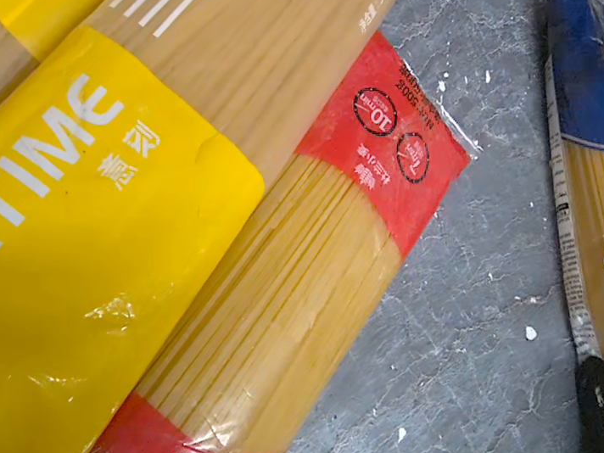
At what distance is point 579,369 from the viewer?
12.05 inches

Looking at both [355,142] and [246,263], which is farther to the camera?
[355,142]

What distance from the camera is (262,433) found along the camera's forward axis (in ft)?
0.63

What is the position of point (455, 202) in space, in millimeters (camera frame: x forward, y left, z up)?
(296, -78, 11)

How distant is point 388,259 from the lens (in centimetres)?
23.8

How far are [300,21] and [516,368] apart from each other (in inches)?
7.54

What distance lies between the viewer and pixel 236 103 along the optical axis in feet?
0.65

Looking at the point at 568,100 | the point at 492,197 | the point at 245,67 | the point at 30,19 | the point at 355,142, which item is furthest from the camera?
the point at 568,100

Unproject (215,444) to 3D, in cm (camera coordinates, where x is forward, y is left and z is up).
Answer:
(17.8, 2.8, -6.6)

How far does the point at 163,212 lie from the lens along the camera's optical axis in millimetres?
171

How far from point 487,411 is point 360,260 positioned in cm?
11.0

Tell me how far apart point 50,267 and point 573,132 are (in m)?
0.29

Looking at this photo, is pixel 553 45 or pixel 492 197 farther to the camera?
pixel 553 45

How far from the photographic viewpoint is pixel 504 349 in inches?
11.45

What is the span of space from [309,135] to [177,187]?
0.232ft

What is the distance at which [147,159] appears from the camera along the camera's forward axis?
173 mm

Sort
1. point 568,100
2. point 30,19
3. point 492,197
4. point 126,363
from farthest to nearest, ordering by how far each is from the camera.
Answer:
point 568,100 → point 492,197 → point 30,19 → point 126,363

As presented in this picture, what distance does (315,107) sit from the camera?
8.77 inches

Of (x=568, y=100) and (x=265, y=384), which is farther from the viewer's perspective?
(x=568, y=100)

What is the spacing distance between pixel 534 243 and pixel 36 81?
26.0 cm

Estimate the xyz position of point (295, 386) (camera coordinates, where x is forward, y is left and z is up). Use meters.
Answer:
(0.203, 0.003, -0.054)

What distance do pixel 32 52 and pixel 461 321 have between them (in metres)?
0.21

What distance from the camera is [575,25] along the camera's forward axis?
350mm
